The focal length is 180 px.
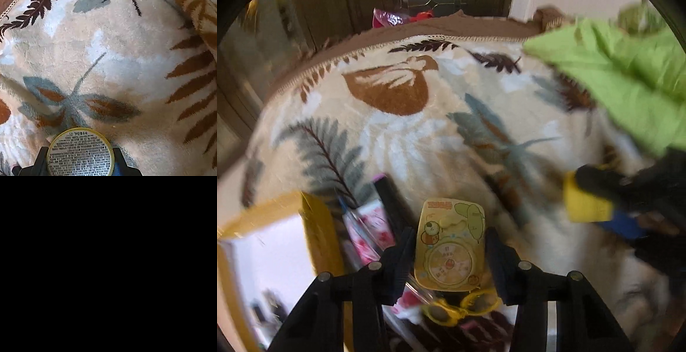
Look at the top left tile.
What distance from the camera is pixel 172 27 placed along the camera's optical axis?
0.145 m

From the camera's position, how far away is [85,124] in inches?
6.88

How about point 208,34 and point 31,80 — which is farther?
point 31,80

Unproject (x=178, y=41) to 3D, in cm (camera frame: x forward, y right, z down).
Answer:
(14.5, 6.0, -4.0)

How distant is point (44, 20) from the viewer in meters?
0.240

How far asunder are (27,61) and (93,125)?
127mm

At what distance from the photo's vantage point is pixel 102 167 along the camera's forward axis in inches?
3.89

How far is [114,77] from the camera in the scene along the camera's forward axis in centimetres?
16.8

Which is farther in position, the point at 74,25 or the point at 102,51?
the point at 74,25

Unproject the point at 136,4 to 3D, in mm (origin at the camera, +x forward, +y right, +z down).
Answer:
(154, 27, -76)

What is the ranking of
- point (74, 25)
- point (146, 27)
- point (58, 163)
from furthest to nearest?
point (74, 25) > point (146, 27) > point (58, 163)

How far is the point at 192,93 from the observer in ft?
0.441

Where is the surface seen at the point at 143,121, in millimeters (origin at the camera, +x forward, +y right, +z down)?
(149, 30, 28)

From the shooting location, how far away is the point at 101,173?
0.098 meters

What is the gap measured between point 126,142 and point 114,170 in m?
0.055

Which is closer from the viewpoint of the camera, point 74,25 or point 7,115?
point 74,25

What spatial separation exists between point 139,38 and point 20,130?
0.608 feet

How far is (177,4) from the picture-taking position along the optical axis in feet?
0.448

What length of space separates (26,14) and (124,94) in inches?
8.55

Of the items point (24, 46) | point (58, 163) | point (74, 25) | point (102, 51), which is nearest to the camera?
point (58, 163)

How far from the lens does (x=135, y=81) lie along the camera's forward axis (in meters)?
0.159

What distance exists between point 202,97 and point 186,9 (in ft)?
0.228
